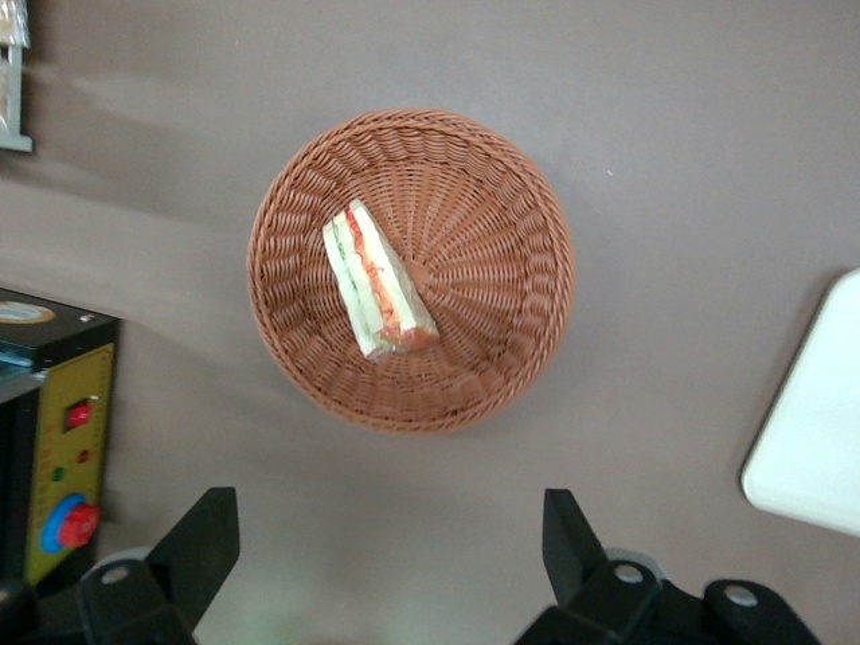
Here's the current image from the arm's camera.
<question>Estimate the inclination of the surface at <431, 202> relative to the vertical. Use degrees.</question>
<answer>83</answer>
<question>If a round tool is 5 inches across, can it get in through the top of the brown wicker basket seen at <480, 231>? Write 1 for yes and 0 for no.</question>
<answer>1</answer>
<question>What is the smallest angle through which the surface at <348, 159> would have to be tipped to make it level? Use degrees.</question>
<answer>59</answer>
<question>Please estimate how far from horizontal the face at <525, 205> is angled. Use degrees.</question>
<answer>63</answer>
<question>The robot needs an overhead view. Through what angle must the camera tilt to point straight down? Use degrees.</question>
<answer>13</answer>
